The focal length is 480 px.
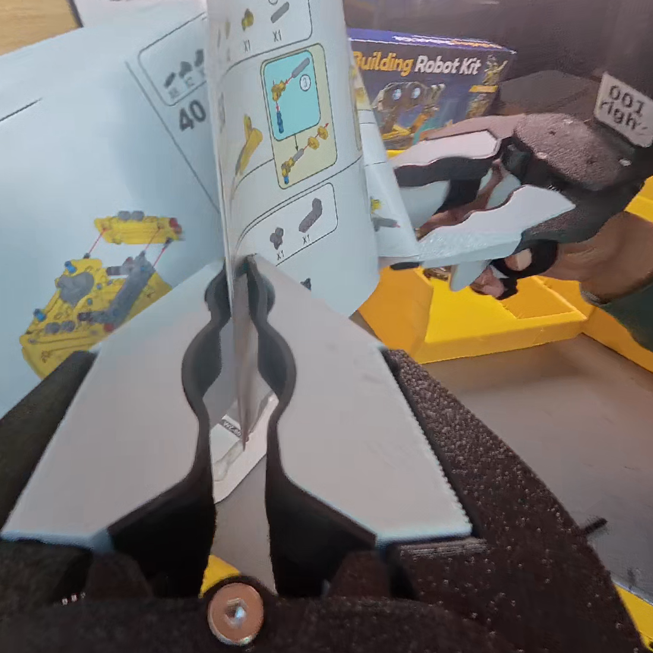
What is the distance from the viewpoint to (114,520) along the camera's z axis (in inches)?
2.44

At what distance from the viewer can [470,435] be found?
0.277 feet

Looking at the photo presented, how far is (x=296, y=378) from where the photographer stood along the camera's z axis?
0.092 metres

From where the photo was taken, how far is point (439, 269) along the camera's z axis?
614 millimetres

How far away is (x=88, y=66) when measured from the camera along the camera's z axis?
134 mm

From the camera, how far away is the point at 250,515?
32.7 cm

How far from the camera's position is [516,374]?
517 mm

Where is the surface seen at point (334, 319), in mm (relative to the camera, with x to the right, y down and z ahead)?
(0, -2, 109)

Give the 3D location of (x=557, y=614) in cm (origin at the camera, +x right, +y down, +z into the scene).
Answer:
(2.6, 3.3, 6.2)

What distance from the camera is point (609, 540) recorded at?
395 millimetres

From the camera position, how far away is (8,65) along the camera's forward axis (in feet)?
0.388

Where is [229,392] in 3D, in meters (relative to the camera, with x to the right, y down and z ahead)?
(-0.035, 0.022, 0.162)
